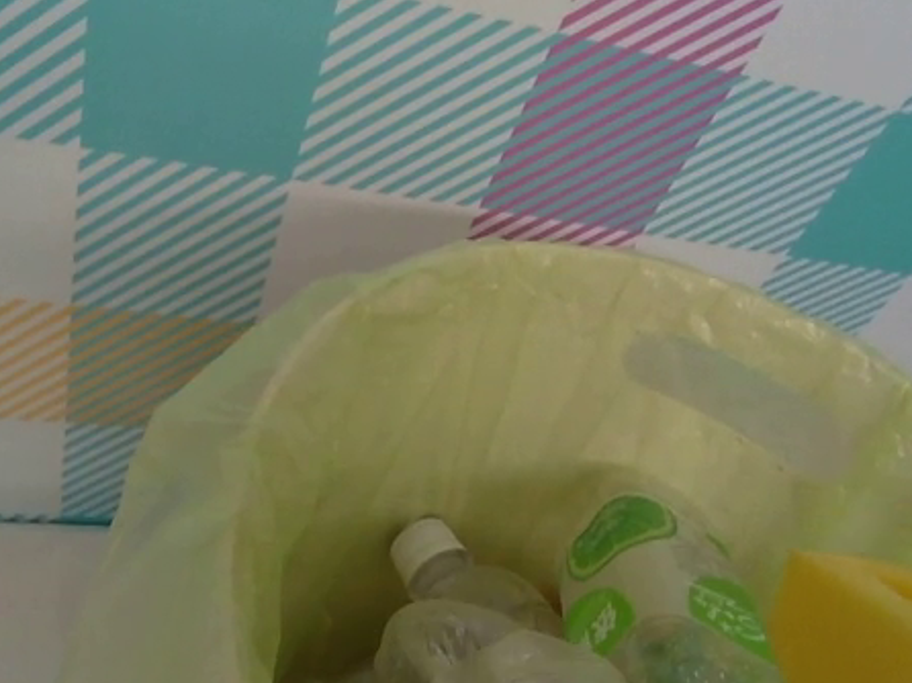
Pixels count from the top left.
> Would sliding the white cap seen at (430, 551) a little leftward in the image bring it nearer to the green-labelled bottle seen at (651, 585)?
no
> A crop window is centered on the white cap seen at (430, 551). To re-center it on the green-labelled bottle seen at (651, 585), which way should it slide, left or right?
right
